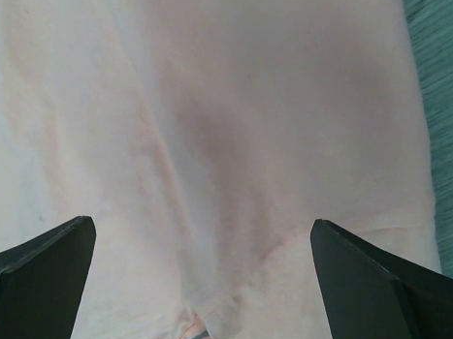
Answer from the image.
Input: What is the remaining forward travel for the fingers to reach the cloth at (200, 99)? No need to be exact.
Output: Looks like 9 cm.
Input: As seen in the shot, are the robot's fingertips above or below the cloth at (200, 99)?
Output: The robot's fingertips appear below the cloth at (200, 99) in the shot.
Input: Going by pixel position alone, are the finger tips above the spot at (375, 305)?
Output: Yes.
